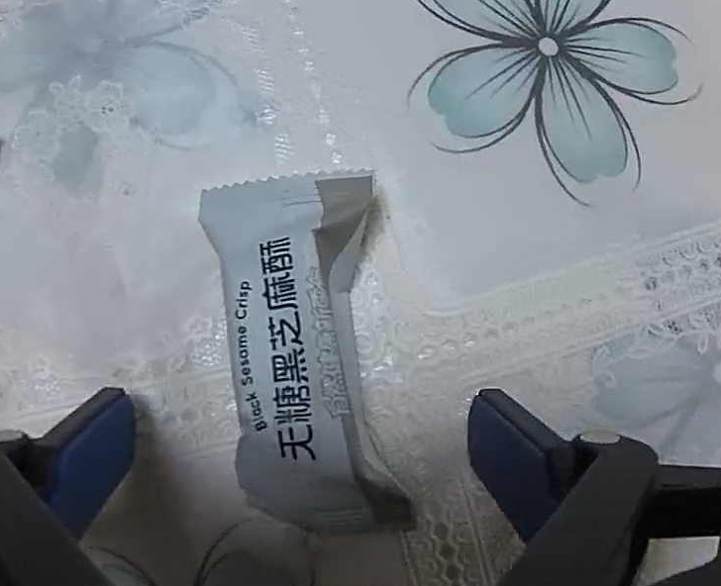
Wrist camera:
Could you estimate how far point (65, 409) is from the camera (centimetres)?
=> 16.8
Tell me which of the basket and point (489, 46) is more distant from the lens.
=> Not in frame
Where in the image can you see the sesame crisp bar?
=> (300, 343)
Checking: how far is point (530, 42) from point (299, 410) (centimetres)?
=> 11.2
